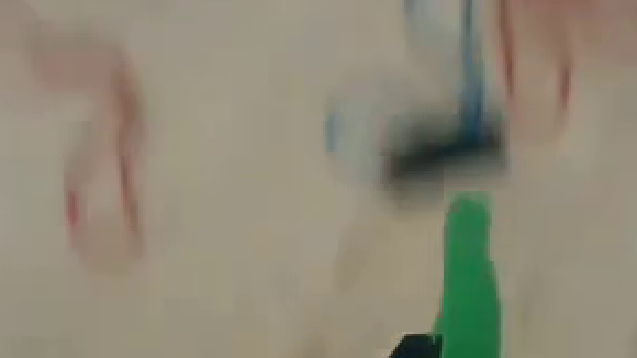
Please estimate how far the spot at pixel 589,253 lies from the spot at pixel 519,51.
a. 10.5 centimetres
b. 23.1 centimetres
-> a.
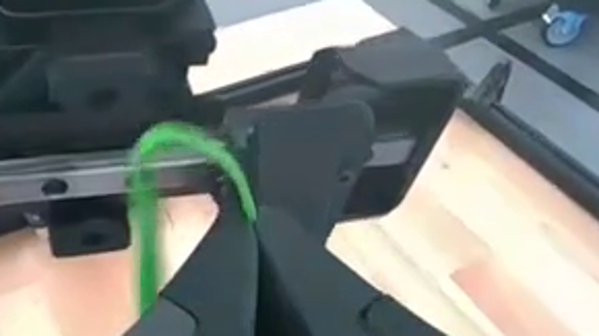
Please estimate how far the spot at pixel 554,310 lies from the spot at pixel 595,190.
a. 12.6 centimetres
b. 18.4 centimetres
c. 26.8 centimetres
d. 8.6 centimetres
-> a.
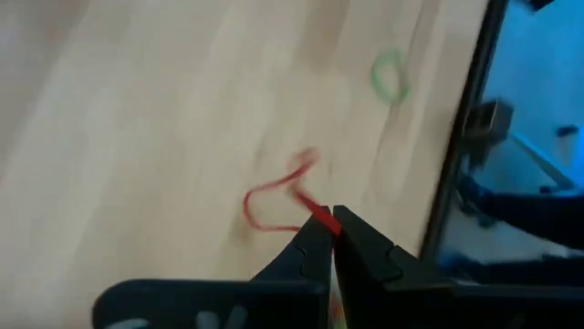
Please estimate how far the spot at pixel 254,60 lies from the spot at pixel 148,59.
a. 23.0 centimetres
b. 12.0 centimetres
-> b.
